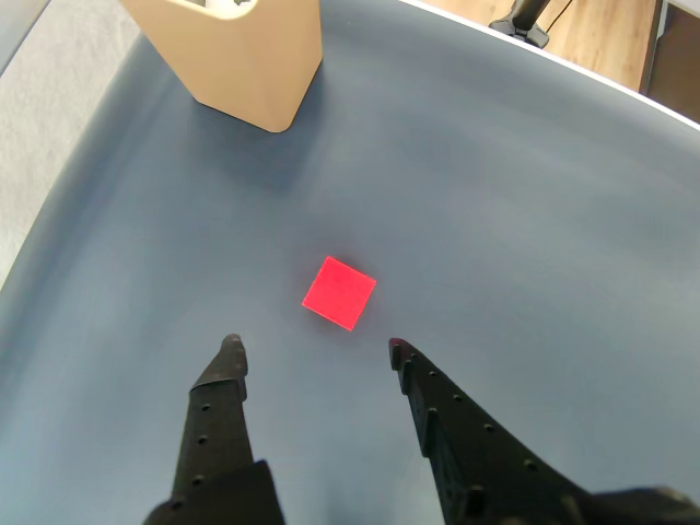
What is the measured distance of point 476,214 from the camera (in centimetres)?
20.9

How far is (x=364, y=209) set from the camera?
8.25 inches

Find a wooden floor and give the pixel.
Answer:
(591, 32)

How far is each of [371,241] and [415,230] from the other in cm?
3.5

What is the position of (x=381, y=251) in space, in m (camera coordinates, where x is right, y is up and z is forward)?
(0.030, 0.009, 0.206)

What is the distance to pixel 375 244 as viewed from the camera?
0.679 ft

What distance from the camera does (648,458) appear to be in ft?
0.63

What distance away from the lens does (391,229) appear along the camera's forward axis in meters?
0.21

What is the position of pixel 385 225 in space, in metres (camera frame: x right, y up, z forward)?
(0.034, 0.028, 0.208)

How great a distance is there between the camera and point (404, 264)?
0.21 meters

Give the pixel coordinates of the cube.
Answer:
[339,292]

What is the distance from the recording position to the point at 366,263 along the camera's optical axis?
205mm

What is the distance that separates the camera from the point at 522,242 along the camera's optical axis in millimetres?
206
